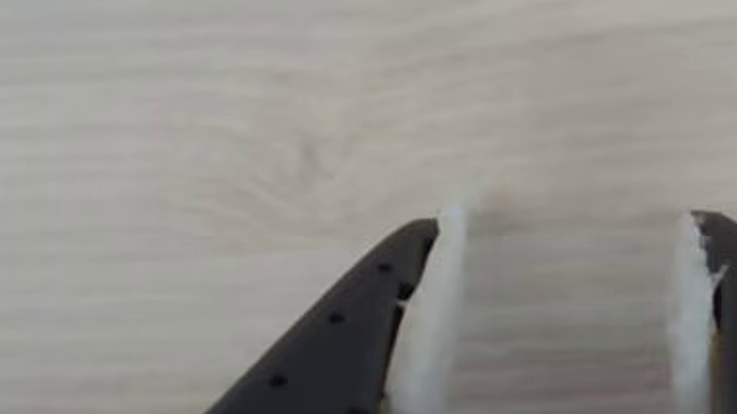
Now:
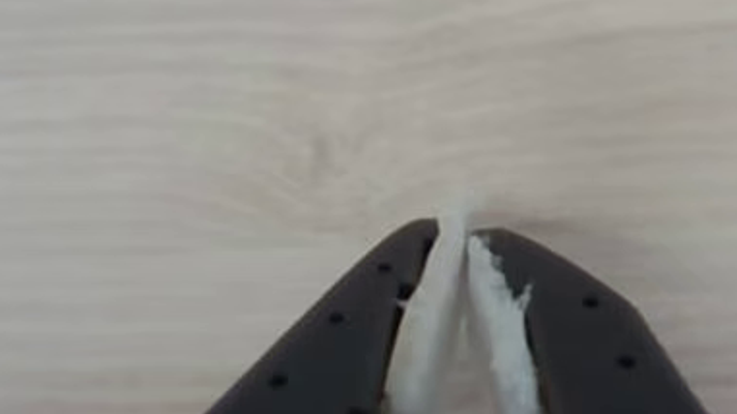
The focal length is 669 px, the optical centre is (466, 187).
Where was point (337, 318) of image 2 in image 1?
on the gripper
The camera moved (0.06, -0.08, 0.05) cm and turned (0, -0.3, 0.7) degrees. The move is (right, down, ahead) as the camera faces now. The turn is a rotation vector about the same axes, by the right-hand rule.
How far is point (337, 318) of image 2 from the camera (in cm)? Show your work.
Match in image 1: it moves with the camera, so can't triangulate
Depth by eye ≈ 8.6 cm
